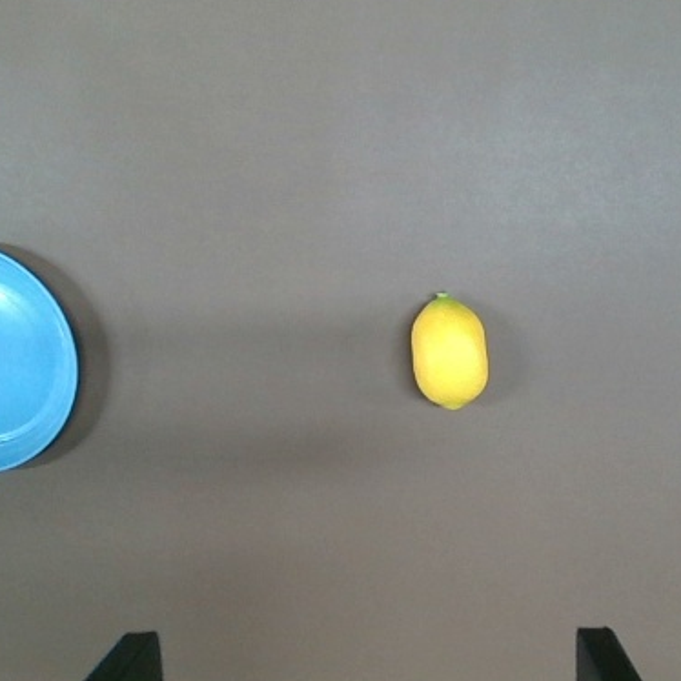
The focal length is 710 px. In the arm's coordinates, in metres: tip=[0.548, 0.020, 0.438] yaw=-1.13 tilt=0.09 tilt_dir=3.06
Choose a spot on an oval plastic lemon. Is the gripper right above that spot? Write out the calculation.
Oval plastic lemon: at (447, 339)
Where the gripper would land: (420, 365)
Error right in the picture: about 0.021 m
Error up in the picture: about 0.020 m
Picture right, in the arm's axes = (cos(yaw), sin(yaw)) = (cos(-1.13), sin(-1.13)) = (0.427, -0.904)
Picture up, in the arm's axes = (-sin(yaw), cos(yaw)) = (0.904, 0.427)
Move = error right * picture right + error up * picture up = 0.021 * (0.427, -0.904) + 0.020 * (0.904, 0.427) = (0.027, -0.010) m
Target = tip + move = (0.548, 0.020) + (0.027, -0.010) = (0.575, 0.010) m
Distance to move = sqrt(0.027^2 + (-0.010)^2) = 0.029 m
Lined up (within 0.02 m)? 0.029 >= 0.02, so no
